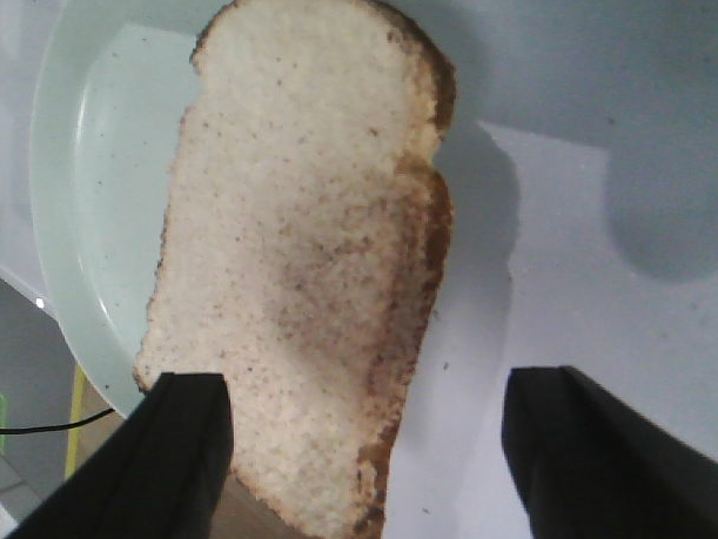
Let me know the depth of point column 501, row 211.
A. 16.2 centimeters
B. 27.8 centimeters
A.
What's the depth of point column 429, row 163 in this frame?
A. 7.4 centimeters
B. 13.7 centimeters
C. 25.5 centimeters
B.
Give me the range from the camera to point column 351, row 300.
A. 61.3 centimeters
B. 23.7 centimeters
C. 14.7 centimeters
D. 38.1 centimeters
C.
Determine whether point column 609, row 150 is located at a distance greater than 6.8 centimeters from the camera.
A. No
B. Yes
B.
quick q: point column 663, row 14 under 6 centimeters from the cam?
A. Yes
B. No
B.
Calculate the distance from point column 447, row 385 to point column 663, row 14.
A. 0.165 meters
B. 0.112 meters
B.
